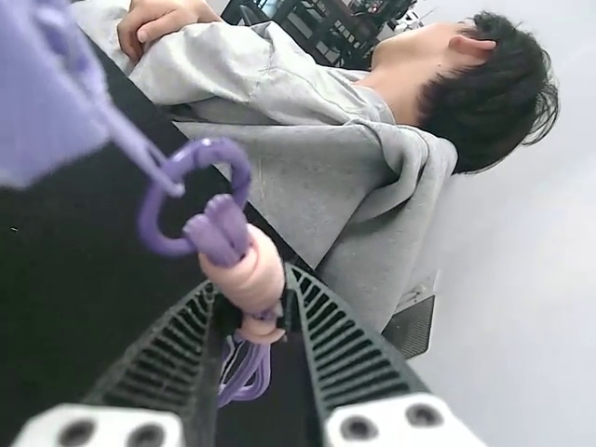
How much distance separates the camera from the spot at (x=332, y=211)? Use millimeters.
420 millimeters.

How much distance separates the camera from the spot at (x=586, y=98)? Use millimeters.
1238 millimeters.

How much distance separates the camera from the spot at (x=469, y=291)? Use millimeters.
1014 millimeters.

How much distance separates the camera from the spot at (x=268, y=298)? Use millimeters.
114 millimeters.

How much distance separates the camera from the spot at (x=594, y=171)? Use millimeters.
1015 millimeters.

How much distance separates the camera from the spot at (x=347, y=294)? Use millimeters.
423 millimeters.

